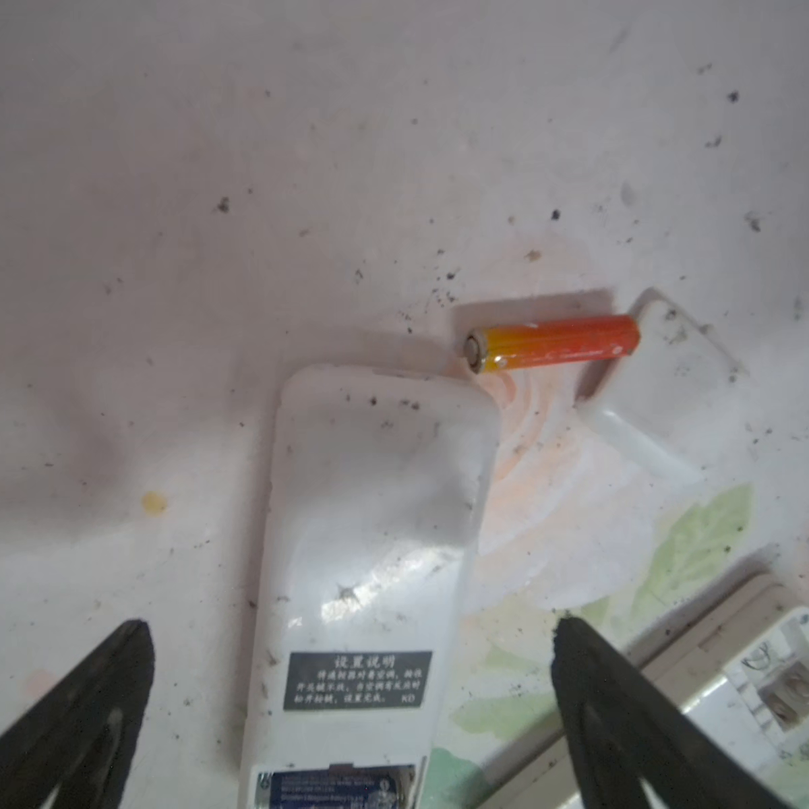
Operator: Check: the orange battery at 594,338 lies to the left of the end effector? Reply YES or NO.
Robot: NO
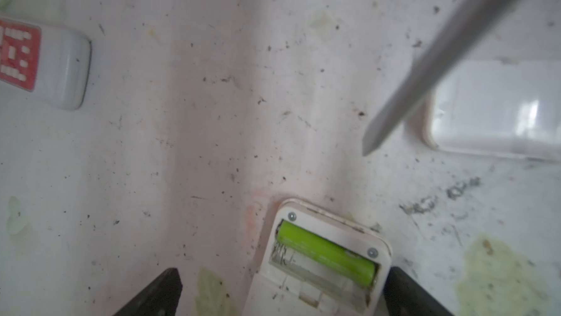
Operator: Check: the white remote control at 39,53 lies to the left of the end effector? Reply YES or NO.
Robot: YES
